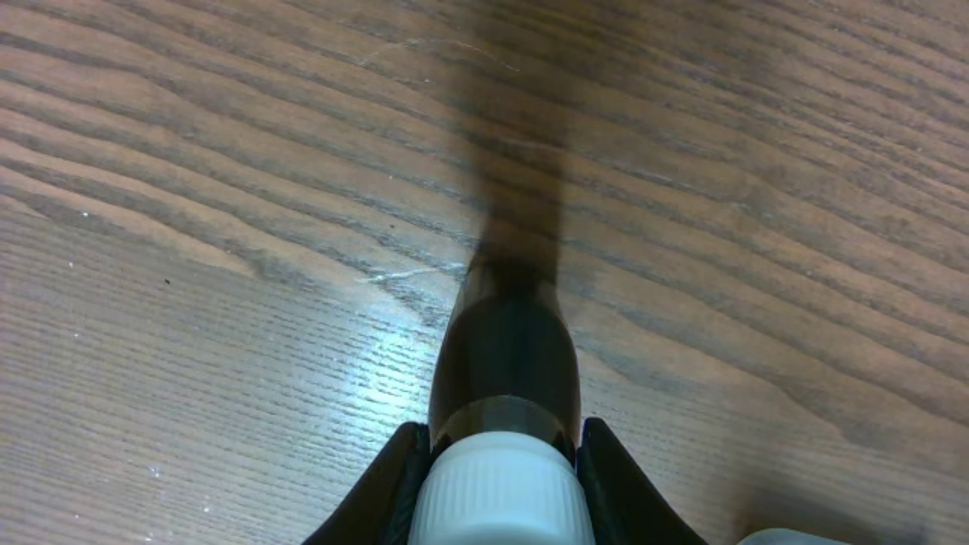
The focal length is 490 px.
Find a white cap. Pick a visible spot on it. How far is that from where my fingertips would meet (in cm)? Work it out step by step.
Where the fingertips would meet: pixel (483, 448), depth ~ 9.5 cm
White cap: pixel (503, 497), depth ~ 6.8 cm
Ahead = object depth - fingertip depth = 6.8 - 9.5 = -2.7 cm
Right of the fingertips ~ 0.3 cm
Down from the fingertips ~ -0.3 cm
Straight-line distance = sqrt(ahead**2 + right**2 + down**2) = sqrt((-2.7)**2 + 0.3**2 + (-0.3)**2) = 2.7 cm
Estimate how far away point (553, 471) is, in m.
0.074
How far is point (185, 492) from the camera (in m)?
0.193
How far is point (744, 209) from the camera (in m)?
0.162
